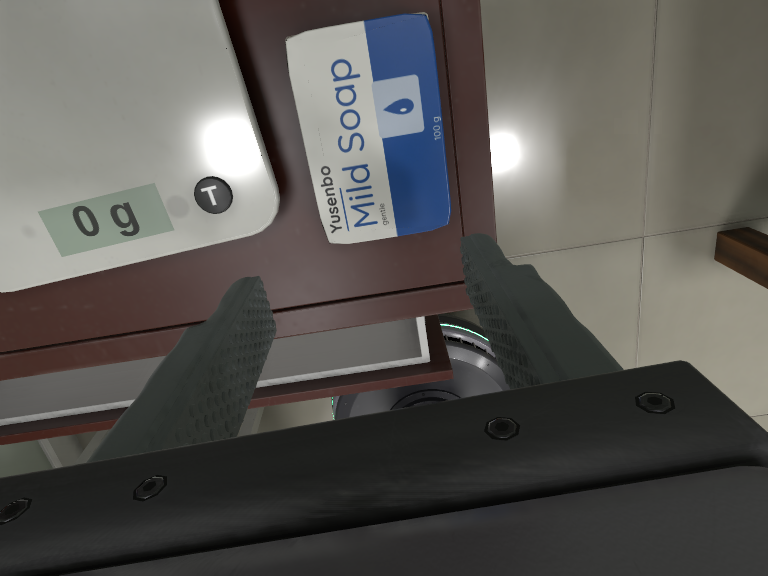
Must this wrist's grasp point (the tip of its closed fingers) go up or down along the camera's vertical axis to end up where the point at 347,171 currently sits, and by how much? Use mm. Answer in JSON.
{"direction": "up", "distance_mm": 50}

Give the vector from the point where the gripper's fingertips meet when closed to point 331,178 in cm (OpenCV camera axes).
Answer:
(-1.6, -4.8, 3.2)

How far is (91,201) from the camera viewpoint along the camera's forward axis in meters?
0.235

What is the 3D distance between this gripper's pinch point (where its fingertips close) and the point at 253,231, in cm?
8.6

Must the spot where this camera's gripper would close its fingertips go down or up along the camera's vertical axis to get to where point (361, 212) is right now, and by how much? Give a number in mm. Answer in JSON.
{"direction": "up", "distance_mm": 33}

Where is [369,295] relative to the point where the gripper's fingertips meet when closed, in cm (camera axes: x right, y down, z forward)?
(-0.1, 0.5, 9.7)

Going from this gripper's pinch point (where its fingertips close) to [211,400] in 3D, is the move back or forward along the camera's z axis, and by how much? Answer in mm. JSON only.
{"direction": "back", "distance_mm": 64}

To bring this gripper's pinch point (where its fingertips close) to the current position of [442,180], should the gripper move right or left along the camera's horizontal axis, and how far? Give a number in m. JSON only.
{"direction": "right", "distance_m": 0.033}

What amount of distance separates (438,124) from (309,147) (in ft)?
0.185

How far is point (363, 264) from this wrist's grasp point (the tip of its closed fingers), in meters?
0.086

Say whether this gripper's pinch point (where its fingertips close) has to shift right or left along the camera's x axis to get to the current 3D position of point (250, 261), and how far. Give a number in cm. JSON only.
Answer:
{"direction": "left", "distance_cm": 6.6}

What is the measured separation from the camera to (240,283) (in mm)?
176

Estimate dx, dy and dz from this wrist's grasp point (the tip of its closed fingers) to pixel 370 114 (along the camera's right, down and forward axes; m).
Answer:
(0.001, -0.072, 0.022)

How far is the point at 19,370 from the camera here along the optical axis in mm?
295

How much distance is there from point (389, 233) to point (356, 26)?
87 millimetres

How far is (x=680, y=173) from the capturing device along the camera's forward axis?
1.117 meters

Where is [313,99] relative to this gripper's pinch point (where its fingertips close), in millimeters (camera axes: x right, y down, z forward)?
(-22, -78, 19)

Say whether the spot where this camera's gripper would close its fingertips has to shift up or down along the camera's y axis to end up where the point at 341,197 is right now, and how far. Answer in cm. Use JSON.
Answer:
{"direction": "up", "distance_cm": 4.0}

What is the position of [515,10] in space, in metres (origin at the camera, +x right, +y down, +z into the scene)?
(0.263, -0.555, 0.978)

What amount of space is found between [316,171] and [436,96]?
0.060 meters
